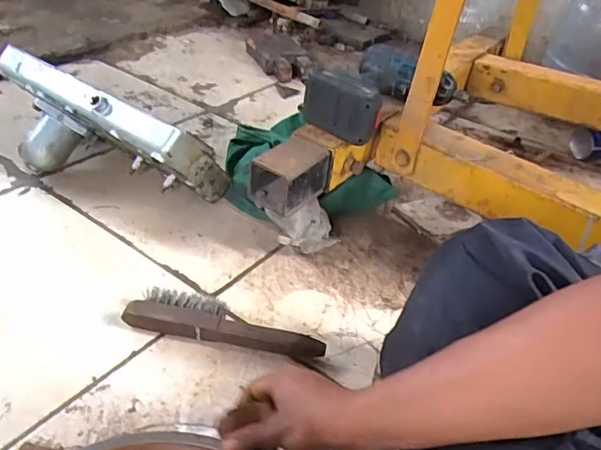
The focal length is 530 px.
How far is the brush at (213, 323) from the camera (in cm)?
64.4
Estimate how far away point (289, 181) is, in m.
0.678
